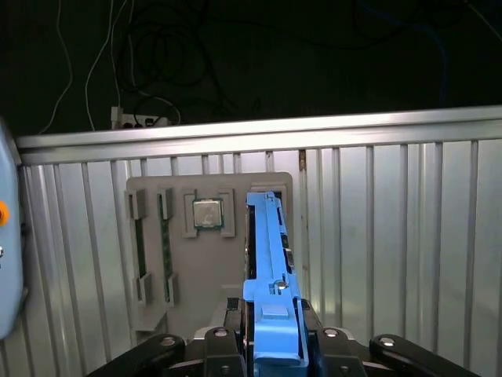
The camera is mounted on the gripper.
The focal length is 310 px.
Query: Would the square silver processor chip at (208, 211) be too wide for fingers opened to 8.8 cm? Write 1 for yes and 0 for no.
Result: 0
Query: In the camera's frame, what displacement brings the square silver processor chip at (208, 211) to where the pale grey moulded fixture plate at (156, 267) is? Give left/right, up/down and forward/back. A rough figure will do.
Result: 7 cm to the left, 7 cm down, 3 cm forward
